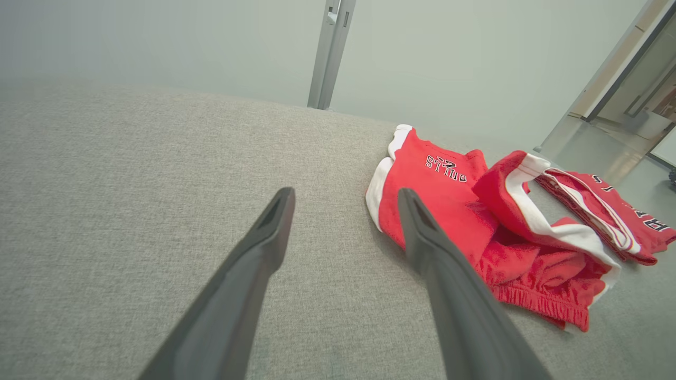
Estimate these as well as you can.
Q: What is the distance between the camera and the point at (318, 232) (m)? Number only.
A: 0.222
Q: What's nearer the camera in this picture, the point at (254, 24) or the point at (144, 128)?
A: point at (144, 128)
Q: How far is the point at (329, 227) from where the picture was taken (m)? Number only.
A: 0.229
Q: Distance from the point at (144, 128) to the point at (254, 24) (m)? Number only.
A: 0.464
